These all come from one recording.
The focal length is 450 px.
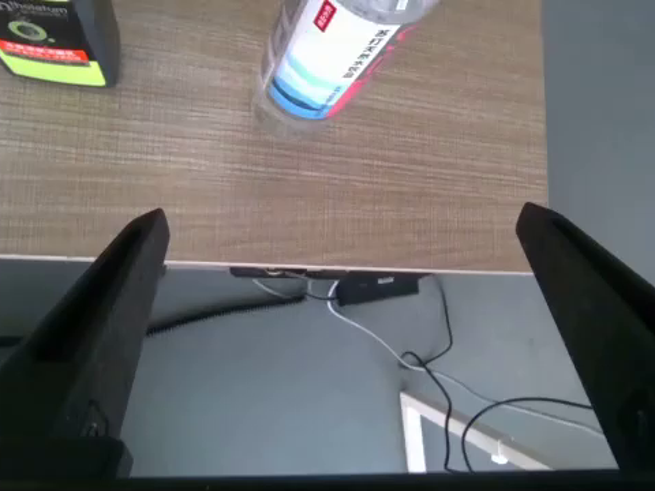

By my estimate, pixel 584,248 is 4 inches from the camera.
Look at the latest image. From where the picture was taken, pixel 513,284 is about 50 inches away.
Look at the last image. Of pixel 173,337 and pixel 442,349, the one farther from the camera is pixel 442,349.
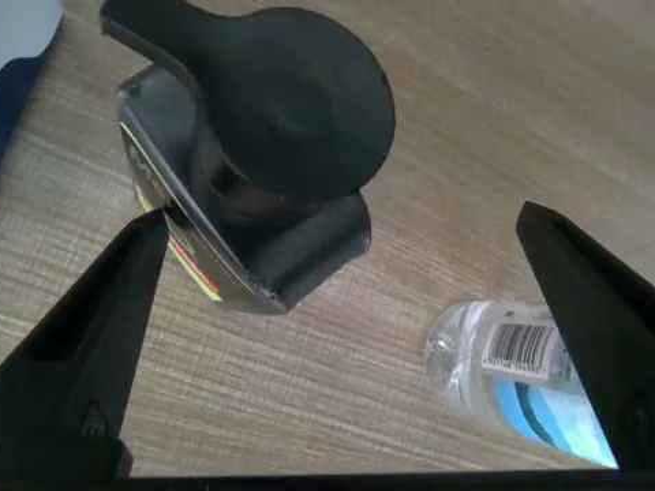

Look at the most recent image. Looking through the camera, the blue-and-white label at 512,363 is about 7 inches away.
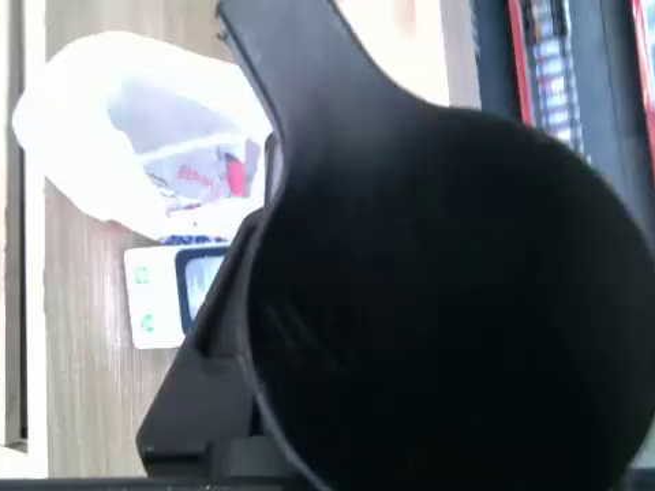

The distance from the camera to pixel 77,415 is 14 inches.
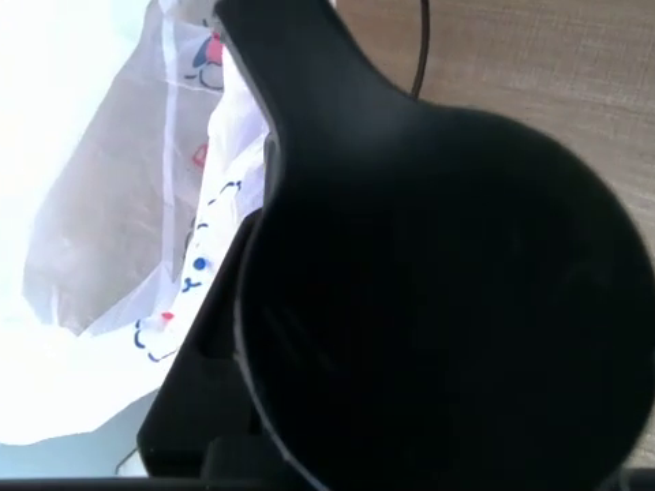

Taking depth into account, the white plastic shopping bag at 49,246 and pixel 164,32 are 7 inches apart.
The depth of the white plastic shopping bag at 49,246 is 12 inches.
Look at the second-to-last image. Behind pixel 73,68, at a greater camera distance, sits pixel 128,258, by 4 inches.
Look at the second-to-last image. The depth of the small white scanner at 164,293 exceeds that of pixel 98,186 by 3 inches.
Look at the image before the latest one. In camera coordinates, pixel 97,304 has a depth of 16 inches.
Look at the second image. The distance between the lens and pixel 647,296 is 3 inches.
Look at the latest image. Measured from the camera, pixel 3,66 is 9 inches away.
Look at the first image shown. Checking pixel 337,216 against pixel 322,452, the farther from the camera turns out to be pixel 322,452.
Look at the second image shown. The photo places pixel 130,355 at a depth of 4 inches.
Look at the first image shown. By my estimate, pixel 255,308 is 41 inches from the camera.
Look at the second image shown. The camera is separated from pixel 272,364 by 8 inches.
